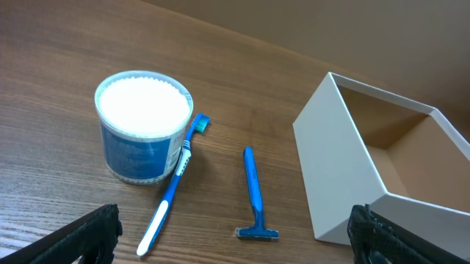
The up/down offset of the blue razor at (255, 232) from the tool axis, in the gripper's own frame, is 12 cm down.
To grasp the blue razor at (255, 232), the jaws have to slide right.
The camera sees the container at (141, 156) at a depth of 20 cm.
Measured sideways from the fingers, the position of the container at (141, 156) is 8 cm left.
The range from the camera to the blue razor at (255, 232) is 23 cm.
